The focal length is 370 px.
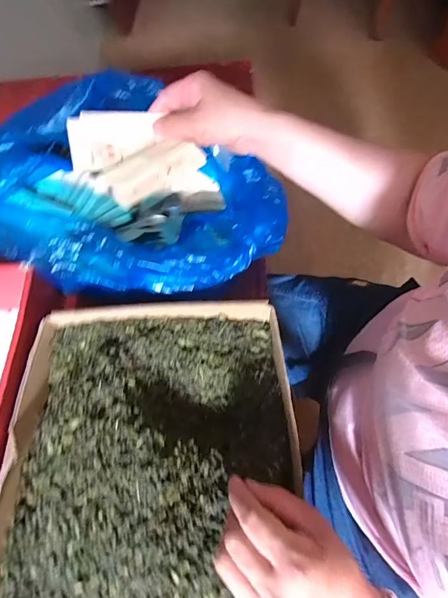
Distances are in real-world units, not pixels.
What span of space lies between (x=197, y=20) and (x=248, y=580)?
2180 mm

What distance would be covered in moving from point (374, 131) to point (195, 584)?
1.900m

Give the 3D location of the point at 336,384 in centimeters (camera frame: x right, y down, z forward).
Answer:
(14.1, 10.7, 46.8)

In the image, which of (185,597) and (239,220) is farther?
(239,220)

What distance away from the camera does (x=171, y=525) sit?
0.334m

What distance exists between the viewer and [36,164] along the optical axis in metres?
0.476

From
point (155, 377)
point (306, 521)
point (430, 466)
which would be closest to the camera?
point (430, 466)

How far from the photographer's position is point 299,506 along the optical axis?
0.308 meters

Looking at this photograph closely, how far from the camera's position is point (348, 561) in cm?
28.5

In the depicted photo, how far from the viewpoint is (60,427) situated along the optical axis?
0.385 meters

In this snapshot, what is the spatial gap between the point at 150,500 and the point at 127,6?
2.193 m

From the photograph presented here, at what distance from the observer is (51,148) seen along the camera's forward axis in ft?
1.599

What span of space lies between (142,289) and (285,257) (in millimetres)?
899

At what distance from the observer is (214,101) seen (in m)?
0.369

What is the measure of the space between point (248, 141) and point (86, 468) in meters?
0.368

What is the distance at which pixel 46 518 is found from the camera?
35.7cm

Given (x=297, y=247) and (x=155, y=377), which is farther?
(x=297, y=247)

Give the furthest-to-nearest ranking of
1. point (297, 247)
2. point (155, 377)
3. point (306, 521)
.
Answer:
point (297, 247) > point (155, 377) > point (306, 521)

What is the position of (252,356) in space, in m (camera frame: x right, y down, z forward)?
(0.033, 0.067, 0.435)

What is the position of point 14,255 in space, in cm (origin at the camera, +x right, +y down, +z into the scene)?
(-26.7, -5.6, 46.7)

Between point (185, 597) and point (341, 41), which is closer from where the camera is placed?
point (185, 597)

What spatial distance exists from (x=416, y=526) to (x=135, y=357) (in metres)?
0.302

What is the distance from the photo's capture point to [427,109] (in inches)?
64.63
